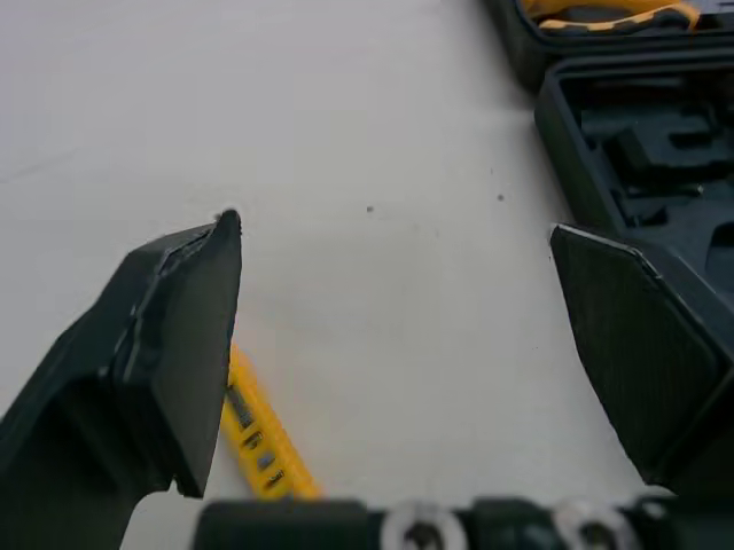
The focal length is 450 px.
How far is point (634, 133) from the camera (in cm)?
21.4
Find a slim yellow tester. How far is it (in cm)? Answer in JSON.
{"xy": [258, 429], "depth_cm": 16.4}
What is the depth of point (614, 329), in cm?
7.4
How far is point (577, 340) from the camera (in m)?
0.087
